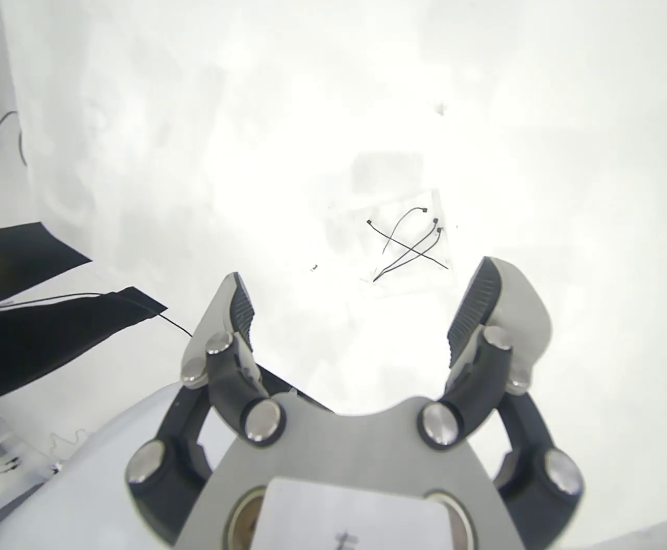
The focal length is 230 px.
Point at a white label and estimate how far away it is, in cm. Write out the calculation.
Position in the image: (302, 514)
Edge pixels: (260, 513), (447, 513)
Size in the image = 447 − 260 = 187 px
True size ≈ 3.4 cm
Distance from the camera = focal length × true size ÷ size in the image = 230 × 3.4 ÷ 187 = 4.2 cm
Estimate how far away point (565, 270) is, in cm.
21.8
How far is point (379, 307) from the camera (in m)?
0.279
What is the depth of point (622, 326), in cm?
22.0
